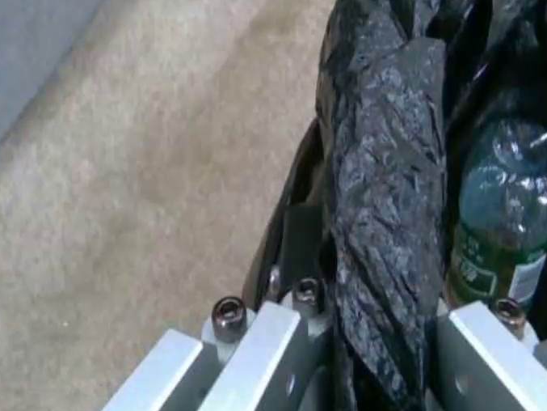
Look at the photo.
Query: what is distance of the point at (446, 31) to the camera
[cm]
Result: 12.4 cm
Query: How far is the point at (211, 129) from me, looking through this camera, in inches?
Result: 16.8 in
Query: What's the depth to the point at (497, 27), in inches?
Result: 5.3 in
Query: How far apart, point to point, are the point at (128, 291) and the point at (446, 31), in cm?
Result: 31.9 cm
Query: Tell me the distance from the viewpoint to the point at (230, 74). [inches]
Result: 17.8 in
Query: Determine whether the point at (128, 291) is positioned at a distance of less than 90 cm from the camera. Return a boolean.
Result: true
